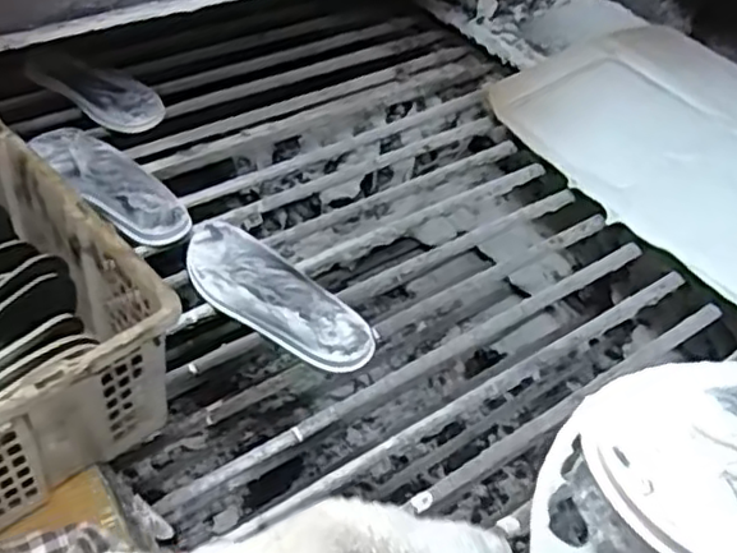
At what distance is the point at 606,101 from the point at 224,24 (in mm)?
660

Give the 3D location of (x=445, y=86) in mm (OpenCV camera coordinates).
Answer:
(133, -331, 1379)

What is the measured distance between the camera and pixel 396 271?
3.238 ft

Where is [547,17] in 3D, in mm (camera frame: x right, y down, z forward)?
(324, -470, 1433)

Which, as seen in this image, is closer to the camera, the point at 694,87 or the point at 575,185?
the point at 575,185

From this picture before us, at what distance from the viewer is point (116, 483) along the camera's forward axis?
0.735m

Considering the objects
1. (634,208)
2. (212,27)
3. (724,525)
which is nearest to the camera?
(724,525)

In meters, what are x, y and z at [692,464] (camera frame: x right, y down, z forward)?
(0.130, 0.075, 0.320)

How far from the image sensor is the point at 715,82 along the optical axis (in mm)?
1282

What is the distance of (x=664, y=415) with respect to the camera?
332mm

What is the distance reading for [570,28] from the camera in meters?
1.460

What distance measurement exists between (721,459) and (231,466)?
550 mm

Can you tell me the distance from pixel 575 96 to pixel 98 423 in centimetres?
85.7

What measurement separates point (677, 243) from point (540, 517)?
707 mm

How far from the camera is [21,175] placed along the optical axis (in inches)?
30.66

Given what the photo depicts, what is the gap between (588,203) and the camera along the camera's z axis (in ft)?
3.657

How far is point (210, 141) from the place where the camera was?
1.181 m

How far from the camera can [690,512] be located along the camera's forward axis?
308 millimetres

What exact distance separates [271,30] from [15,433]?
3.273 feet

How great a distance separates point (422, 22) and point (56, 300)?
0.959 m

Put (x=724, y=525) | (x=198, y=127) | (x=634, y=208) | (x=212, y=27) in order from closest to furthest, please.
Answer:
1. (x=724, y=525)
2. (x=634, y=208)
3. (x=198, y=127)
4. (x=212, y=27)

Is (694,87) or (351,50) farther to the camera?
(351,50)
